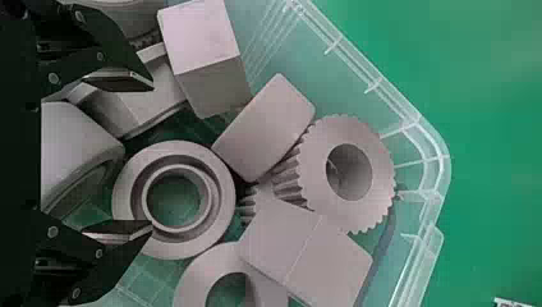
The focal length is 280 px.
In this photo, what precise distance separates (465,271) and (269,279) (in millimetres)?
343

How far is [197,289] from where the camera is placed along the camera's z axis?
0.22m

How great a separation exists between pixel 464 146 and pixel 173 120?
0.47 m

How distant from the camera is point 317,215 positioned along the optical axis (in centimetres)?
17.9

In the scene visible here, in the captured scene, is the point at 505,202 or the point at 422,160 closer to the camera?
the point at 422,160

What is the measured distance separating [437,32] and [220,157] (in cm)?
50.1

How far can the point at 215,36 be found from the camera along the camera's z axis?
197 millimetres

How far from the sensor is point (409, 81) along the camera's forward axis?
0.46m

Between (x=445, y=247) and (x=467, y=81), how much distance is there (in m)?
0.32

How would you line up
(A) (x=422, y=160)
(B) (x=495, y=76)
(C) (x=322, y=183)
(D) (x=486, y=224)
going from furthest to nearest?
(B) (x=495, y=76)
(D) (x=486, y=224)
(A) (x=422, y=160)
(C) (x=322, y=183)

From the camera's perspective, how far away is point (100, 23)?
116mm

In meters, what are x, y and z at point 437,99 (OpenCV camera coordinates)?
(0.287, -0.099, 0.475)

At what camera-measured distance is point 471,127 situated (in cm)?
49.0

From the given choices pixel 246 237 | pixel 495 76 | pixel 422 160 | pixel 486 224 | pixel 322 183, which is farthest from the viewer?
pixel 495 76

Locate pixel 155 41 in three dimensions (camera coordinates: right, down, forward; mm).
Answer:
(-106, -104, 248)

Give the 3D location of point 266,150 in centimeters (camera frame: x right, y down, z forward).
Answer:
(-0.5, -0.5, 23.0)

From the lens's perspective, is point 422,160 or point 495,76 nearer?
point 422,160

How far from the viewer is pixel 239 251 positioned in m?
0.19

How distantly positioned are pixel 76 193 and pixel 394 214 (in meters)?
0.26

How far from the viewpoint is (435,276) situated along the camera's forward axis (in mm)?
390

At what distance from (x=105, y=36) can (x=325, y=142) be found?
17.1cm

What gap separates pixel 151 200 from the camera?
26.7 cm

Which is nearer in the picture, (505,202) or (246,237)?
(246,237)
